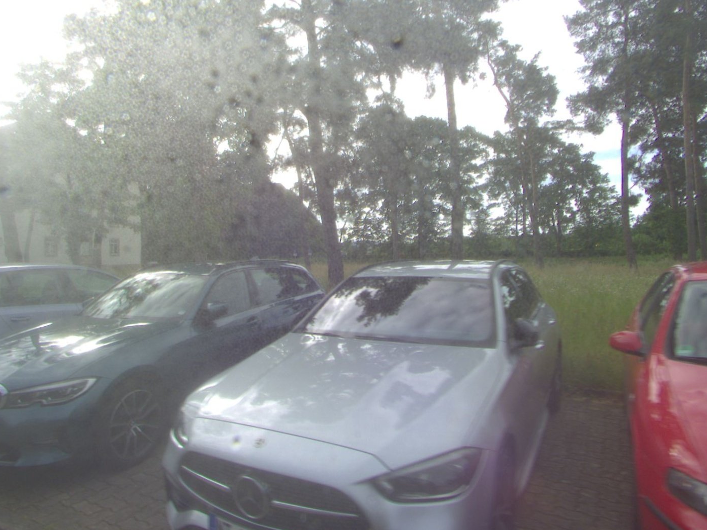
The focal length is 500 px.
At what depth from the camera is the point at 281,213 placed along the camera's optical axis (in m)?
9.92

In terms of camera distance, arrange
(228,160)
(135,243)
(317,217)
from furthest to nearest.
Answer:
(135,243) > (228,160) > (317,217)

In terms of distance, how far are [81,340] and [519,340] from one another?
3.20 metres

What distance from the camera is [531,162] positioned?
158ft

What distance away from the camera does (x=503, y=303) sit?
11.3 feet

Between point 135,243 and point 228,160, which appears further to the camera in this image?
point 135,243

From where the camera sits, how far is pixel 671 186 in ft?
144

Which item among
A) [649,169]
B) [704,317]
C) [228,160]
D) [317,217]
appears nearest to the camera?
[704,317]

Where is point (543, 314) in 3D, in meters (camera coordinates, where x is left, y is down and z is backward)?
(-1.63, 0.41, -4.48)

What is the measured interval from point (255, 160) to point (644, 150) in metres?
39.0

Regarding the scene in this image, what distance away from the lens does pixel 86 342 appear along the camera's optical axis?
147 inches

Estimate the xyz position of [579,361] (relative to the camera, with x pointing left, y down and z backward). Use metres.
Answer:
(-2.57, 1.06, -5.94)

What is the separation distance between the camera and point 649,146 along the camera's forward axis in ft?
152

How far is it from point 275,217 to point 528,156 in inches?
1883

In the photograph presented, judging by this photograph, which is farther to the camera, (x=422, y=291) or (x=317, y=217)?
(x=317, y=217)

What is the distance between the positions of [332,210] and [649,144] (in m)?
44.6

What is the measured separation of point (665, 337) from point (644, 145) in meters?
50.9

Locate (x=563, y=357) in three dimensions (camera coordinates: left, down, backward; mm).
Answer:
(-2350, 1009, -5862)

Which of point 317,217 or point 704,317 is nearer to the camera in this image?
point 704,317

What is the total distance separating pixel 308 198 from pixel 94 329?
6.53 m

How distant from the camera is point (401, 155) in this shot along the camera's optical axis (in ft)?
41.1

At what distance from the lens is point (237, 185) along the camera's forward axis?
899 inches

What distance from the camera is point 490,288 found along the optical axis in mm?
3707
